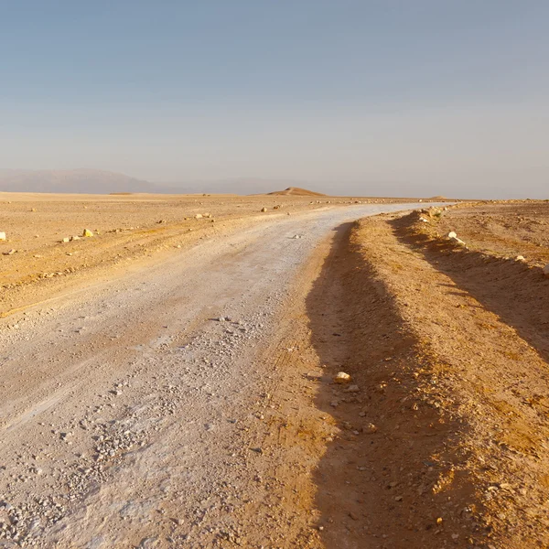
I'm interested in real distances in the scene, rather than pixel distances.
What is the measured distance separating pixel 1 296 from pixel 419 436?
8303 millimetres

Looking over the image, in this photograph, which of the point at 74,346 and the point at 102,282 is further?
the point at 102,282

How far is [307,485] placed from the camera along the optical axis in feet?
13.4

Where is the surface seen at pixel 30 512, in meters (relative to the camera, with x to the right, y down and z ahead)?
(-1.76, 1.72, 3.69)

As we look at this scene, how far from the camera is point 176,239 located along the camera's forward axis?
16812mm

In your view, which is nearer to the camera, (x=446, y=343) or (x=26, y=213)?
(x=446, y=343)

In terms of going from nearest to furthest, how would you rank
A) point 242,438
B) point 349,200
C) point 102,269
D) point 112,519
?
1. point 112,519
2. point 242,438
3. point 102,269
4. point 349,200

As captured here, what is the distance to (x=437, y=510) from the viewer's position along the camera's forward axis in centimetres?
363

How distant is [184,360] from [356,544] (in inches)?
142

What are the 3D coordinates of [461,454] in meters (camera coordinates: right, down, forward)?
(1.51, 1.45, 4.13)

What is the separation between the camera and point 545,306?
8625 millimetres

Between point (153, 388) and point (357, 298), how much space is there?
4860 millimetres

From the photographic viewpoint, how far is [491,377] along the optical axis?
581 centimetres

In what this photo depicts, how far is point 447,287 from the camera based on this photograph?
1027 centimetres

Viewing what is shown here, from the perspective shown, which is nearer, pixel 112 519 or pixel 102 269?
pixel 112 519

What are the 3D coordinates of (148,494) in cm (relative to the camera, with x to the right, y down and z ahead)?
(-96, 168, 391)

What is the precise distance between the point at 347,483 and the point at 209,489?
1.10 meters

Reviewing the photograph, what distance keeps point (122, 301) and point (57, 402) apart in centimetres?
410

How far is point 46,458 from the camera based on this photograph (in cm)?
437

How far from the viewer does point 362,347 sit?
23.2 ft

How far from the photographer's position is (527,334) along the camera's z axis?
7527 millimetres

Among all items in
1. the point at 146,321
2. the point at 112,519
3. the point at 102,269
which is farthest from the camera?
the point at 102,269

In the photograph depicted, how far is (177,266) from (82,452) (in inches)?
333
